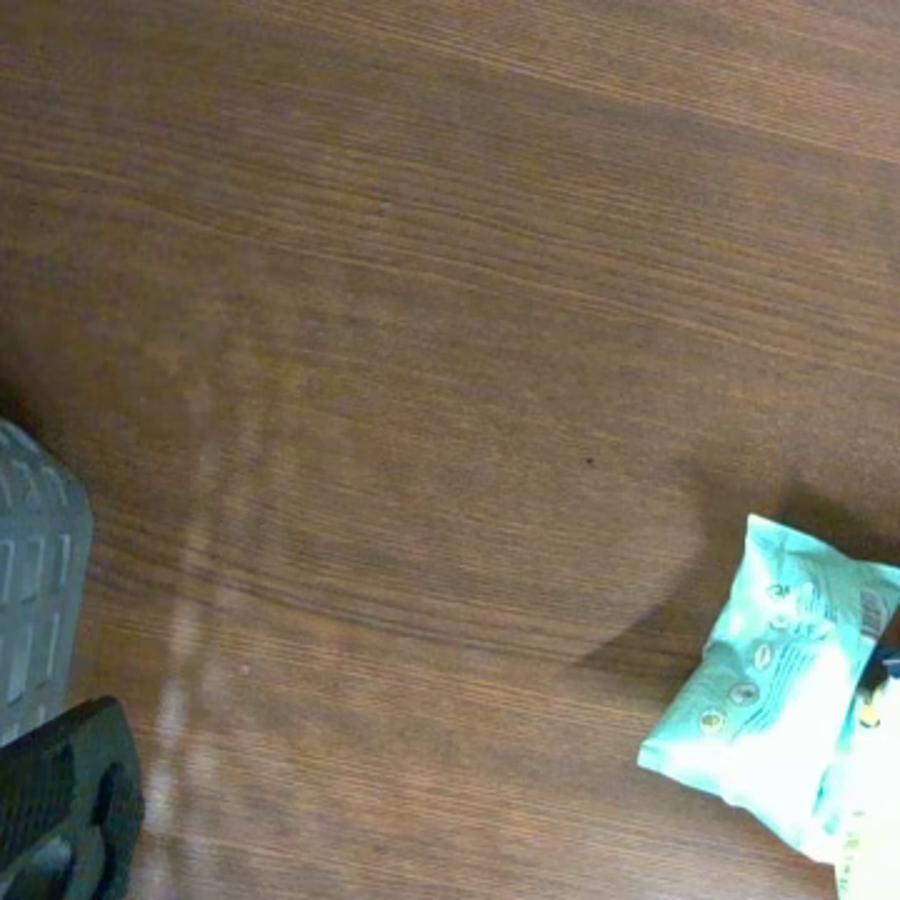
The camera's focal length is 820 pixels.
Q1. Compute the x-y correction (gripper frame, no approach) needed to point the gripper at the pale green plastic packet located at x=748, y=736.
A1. 0.084 metres to the right, 0.179 metres down

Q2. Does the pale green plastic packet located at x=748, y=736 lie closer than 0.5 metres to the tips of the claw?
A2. Yes

